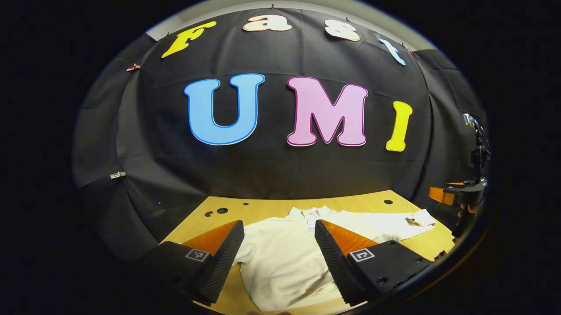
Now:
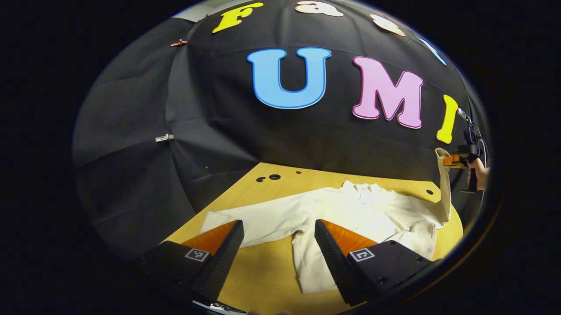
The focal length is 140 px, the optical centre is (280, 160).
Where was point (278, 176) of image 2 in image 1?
[226, 210]
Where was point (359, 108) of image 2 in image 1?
[294, 136]
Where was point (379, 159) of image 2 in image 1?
[325, 181]
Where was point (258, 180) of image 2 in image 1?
[206, 215]
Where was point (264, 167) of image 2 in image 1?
[212, 201]
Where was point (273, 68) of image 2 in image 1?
[207, 101]
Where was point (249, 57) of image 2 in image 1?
[185, 90]
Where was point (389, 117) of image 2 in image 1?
[327, 140]
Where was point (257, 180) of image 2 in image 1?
[205, 215]
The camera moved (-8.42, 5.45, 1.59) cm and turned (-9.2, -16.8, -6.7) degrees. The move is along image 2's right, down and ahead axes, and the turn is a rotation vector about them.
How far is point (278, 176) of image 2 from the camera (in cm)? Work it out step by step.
Same point in image 1: (226, 210)
Lens distortion: too large to triangulate
Depth by eye ≈ 62.2 cm
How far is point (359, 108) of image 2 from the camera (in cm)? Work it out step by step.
Same point in image 1: (294, 136)
Lens distortion: too large to triangulate
Depth by eye ≈ 43.8 cm
